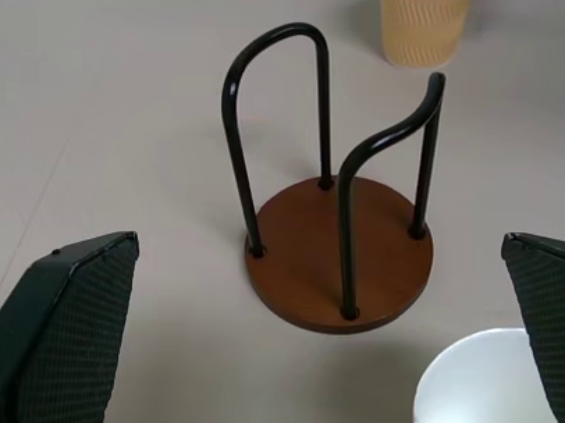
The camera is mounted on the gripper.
Give me the depth of pixel <45, 292>.
1. 4.6 inches
2. 2.7 inches

2. 2.7 inches

Depth reading at pixel <80, 331>?
1. 0.9 inches
2. 1.6 inches
3. 2.9 inches
4. 0.5 inches

3. 2.9 inches

Distance, pixel <343, 338> to pixel <109, 248>?
1. 8.1 inches
2. 4.8 inches

1. 8.1 inches

Which one is closer to the lens, pixel <370, 205> or pixel <324, 319>, in this image?
1. pixel <324, 319>
2. pixel <370, 205>

1. pixel <324, 319>

Is the camera closer to pixel <109, 248> than to pixel <223, 359>?
1. No
2. Yes

2. Yes

I'd like to know the distance between pixel <45, 292> and pixel <324, 319>.
1. 4.0 inches
2. 18.7 inches
3. 8.6 inches
4. 1.8 inches

3. 8.6 inches

Pixel <343, 338> — depth?
1. 2.4 inches
2. 10.9 inches
3. 5.1 inches

2. 10.9 inches

